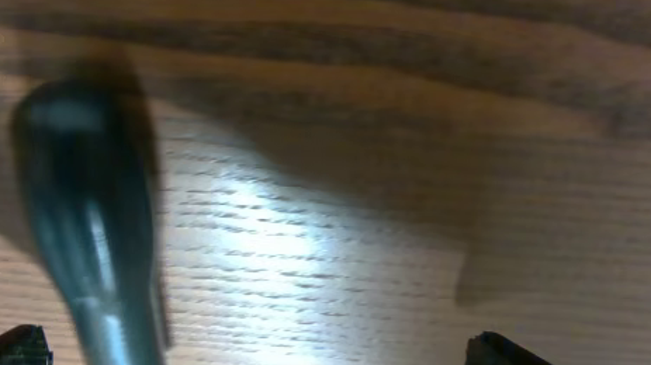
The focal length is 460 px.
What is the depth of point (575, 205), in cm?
9.2
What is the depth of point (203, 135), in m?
0.089
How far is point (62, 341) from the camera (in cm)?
12.1
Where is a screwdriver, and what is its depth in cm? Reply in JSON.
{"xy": [82, 170], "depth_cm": 7.8}
